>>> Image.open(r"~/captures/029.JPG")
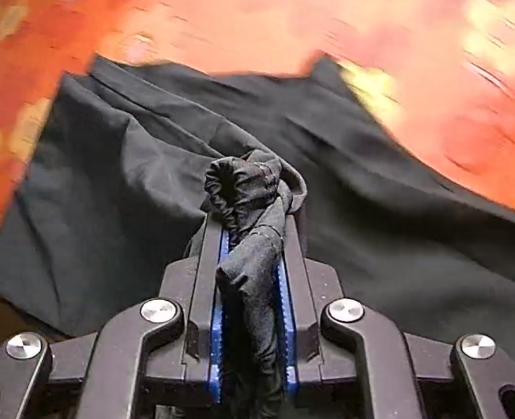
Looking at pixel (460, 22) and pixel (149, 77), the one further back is pixel (149, 77).
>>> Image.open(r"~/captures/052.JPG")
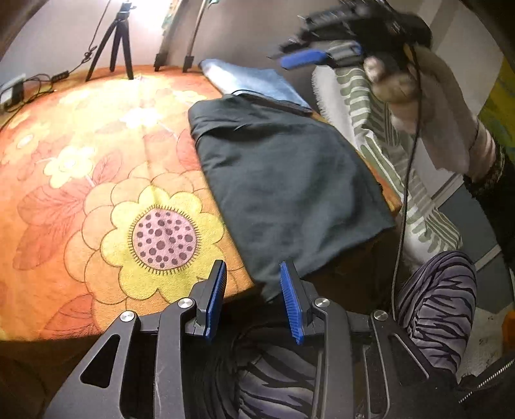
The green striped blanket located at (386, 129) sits 77.0 cm from the camera.
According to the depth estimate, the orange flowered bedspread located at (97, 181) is 14.8 cm from the camera.
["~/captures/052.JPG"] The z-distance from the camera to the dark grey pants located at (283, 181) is 21.4 cm.
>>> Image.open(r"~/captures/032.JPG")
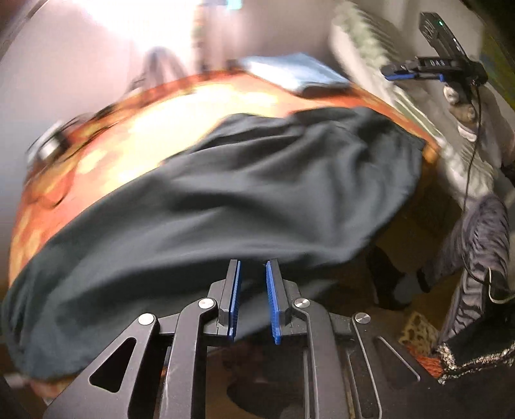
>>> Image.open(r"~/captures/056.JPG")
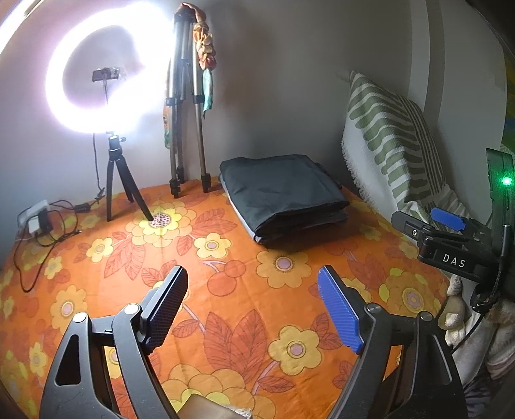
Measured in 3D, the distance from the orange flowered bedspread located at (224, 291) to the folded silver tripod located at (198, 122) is 37.8 cm.
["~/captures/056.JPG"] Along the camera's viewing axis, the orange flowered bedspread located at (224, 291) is 29.8 cm out.
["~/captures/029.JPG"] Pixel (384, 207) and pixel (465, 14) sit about 17.6 cm from each other.
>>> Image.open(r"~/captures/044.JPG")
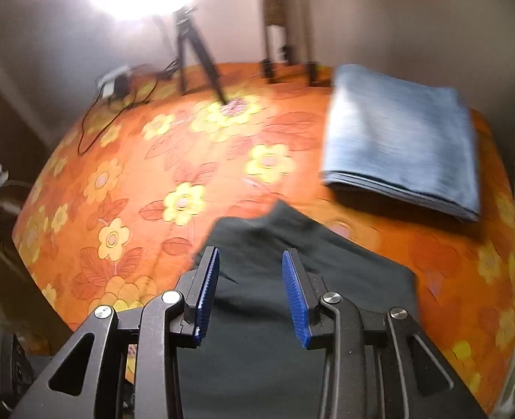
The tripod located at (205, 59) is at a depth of 34.1 cm.
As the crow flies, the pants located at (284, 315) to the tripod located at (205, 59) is 41.0 cm.
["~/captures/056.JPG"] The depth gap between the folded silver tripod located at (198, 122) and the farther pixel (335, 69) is 11.6 cm.
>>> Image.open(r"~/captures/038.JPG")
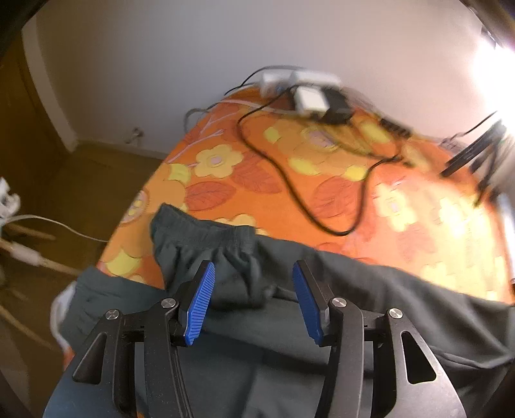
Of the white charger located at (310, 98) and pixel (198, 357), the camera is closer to pixel (198, 357).
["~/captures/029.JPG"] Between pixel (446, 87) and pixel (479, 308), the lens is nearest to pixel (479, 308).
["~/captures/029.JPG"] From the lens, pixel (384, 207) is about 25.8 cm away.
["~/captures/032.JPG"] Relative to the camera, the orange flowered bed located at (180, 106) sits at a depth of 37.4 cm.
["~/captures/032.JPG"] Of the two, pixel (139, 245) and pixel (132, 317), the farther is pixel (139, 245).
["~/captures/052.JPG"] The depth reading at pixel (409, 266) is 47.9 cm.
